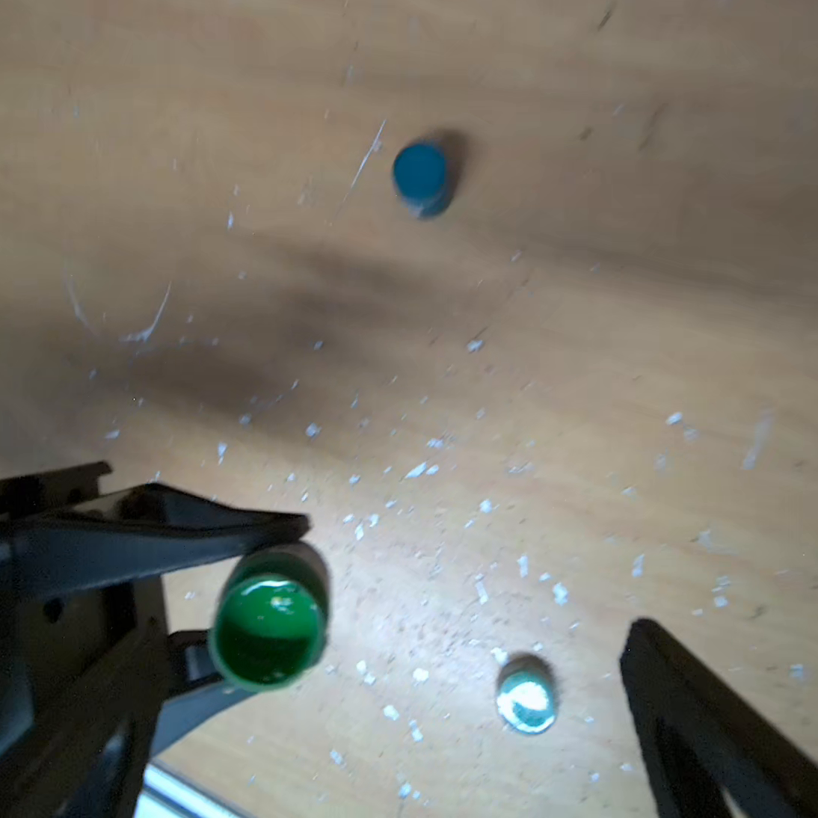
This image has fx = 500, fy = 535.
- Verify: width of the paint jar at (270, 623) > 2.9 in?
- No.
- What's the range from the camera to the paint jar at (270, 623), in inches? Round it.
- Maybe 5 in.
